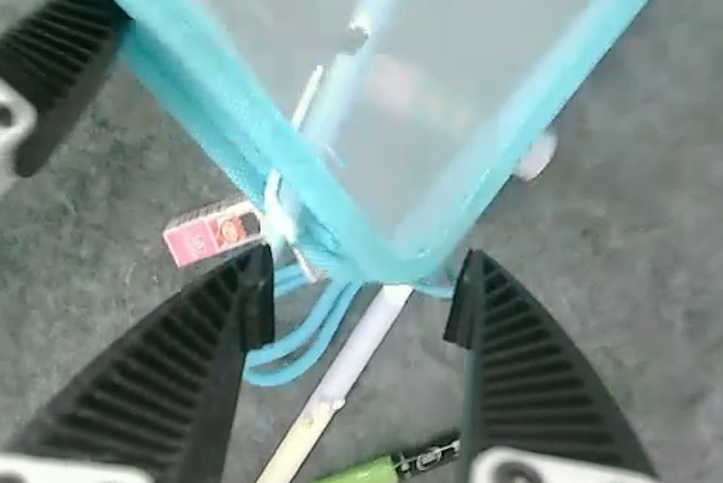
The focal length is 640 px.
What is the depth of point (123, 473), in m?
0.073
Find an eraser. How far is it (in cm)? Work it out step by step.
Position in the image: (205, 234)
Endpoints: (203, 207), (219, 254)
Size in pixels = sqrt((219 - 203)^2 + (254 - 207)^2) = 50 px
Actual size ≈ 2.0 cm
Depth = focal length * actual size / size in pixels = 640 * 2.0 / 50 = 25.6 cm
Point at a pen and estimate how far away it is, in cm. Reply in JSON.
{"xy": [381, 476], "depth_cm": 27.5}
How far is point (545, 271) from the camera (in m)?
0.276
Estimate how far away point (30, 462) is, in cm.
7.4
